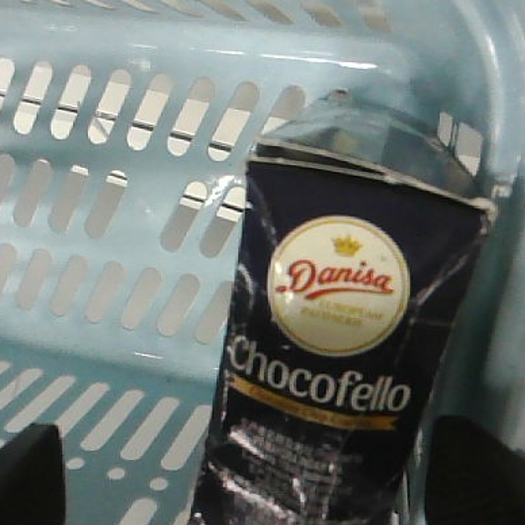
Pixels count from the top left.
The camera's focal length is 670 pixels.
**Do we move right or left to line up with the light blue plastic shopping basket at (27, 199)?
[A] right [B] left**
[B]

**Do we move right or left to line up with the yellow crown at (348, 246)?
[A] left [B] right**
[B]

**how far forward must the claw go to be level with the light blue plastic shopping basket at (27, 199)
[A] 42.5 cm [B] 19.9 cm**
[B]

